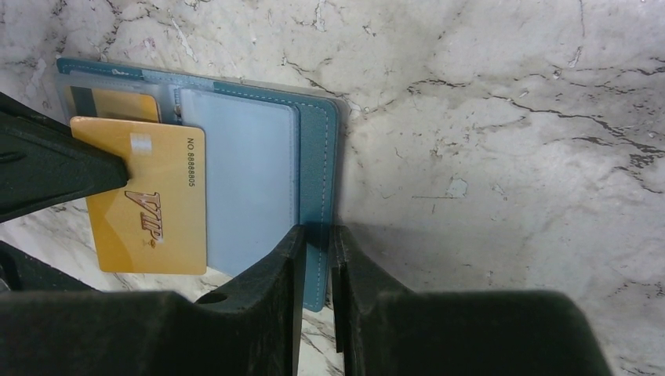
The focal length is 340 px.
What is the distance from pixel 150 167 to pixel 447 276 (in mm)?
140

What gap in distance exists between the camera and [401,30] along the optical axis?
0.365ft

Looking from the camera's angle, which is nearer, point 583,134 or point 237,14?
point 583,134

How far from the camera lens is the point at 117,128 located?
0.480 feet

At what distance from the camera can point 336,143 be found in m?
0.13

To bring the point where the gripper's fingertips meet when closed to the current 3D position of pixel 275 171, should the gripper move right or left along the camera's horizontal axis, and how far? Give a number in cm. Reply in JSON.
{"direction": "left", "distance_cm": 1.8}

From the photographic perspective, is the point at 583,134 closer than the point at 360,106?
Yes

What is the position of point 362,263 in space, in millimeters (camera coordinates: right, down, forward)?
(8, 21, 98)

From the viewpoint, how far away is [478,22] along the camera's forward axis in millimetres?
102

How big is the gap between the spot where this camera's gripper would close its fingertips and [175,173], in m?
0.07

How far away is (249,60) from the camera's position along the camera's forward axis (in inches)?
5.41

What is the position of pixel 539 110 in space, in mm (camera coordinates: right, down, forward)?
(63, -25, 104)

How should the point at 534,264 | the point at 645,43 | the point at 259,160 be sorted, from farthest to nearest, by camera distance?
the point at 259,160
the point at 534,264
the point at 645,43

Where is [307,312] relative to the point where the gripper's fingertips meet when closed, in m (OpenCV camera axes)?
(-0.008, 0.046, 0.031)

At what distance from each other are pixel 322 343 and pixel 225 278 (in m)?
0.07

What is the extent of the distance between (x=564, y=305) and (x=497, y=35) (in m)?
0.09

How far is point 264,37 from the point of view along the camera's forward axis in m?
0.13

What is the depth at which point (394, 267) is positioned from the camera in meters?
0.15

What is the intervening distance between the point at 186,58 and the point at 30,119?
2.63 inches

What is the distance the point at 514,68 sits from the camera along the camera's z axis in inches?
4.05

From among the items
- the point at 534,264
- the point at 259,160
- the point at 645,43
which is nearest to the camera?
the point at 645,43

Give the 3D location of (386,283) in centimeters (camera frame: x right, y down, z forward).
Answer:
(1.2, 2.3, 8.3)

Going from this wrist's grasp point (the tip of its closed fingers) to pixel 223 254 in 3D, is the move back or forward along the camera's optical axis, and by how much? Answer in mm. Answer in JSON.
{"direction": "forward", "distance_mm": 26}

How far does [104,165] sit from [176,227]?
1.68 inches

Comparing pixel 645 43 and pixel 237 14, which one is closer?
pixel 645 43

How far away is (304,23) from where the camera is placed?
123mm

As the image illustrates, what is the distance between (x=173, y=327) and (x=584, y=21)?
0.12 m
